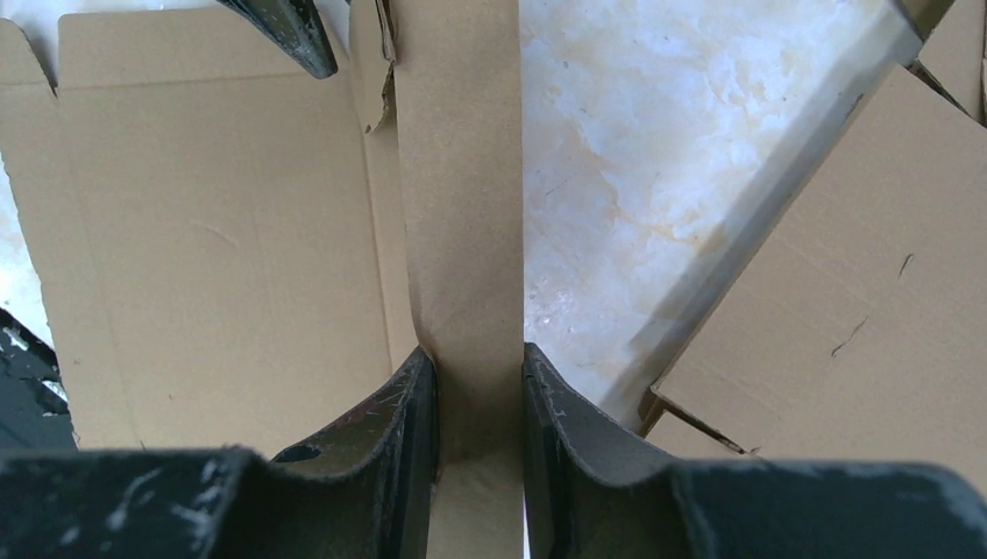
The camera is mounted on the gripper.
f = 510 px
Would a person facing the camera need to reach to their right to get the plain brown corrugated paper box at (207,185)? yes
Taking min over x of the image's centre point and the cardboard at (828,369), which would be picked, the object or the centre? the centre
